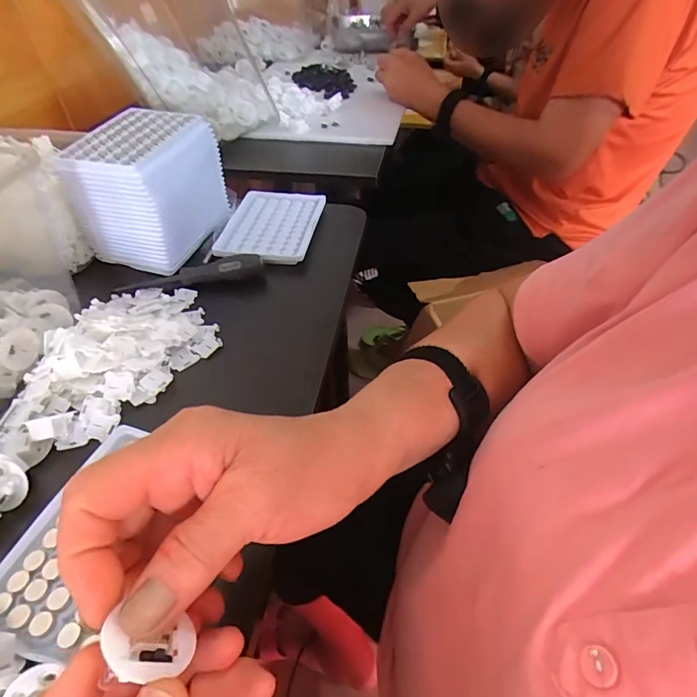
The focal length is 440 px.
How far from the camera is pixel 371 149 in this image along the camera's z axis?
65.6 cm

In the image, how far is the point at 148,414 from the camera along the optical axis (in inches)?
13.20

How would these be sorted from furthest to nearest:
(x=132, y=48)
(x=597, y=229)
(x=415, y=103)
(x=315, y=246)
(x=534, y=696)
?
(x=415, y=103)
(x=597, y=229)
(x=132, y=48)
(x=315, y=246)
(x=534, y=696)

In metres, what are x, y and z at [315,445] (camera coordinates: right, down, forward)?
(-0.014, 0.040, 0.181)

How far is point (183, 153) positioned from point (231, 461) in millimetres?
365

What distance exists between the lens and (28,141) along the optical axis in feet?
1.608

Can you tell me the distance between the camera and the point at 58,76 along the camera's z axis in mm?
679

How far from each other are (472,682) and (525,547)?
0.071m

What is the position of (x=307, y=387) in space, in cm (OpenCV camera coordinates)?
(-3.6, 3.4, 38.8)

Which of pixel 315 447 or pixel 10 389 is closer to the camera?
pixel 315 447

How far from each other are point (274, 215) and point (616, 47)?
49.4cm

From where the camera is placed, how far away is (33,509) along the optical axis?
11.54 inches

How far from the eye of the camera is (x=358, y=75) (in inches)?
33.66

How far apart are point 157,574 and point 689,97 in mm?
888

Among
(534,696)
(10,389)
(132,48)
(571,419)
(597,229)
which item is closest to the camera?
(534,696)

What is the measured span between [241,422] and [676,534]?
0.166 metres

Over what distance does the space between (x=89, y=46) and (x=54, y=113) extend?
12.1 cm

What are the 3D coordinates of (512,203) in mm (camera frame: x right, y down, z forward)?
(293, -258, 782)

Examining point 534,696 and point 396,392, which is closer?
point 534,696

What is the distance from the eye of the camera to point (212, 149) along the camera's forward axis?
46.1 centimetres

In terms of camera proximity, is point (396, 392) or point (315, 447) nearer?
point (315, 447)

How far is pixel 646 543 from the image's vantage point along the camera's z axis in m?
0.162

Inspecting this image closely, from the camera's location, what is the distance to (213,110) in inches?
23.44
